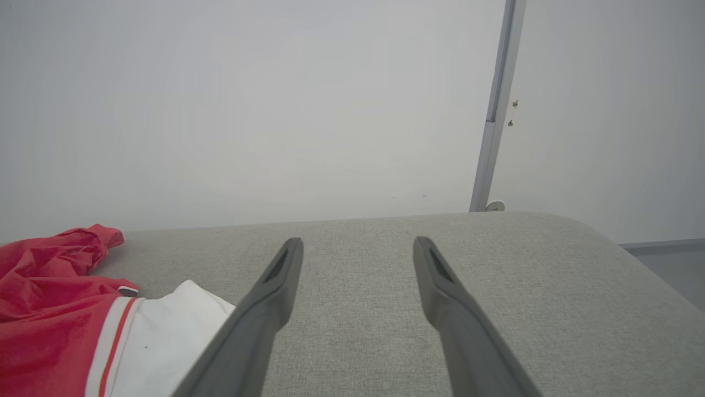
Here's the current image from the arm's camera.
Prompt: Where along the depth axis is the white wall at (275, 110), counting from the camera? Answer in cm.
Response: Around 48.6 cm

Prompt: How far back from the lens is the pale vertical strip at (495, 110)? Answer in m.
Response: Around 0.554 m

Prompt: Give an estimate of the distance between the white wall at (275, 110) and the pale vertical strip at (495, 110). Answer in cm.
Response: Around 43.5 cm

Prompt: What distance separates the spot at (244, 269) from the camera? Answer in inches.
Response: Around 12.7 in

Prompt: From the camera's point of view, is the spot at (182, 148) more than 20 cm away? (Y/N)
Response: Y

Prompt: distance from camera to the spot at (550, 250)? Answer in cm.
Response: Around 32.8 cm

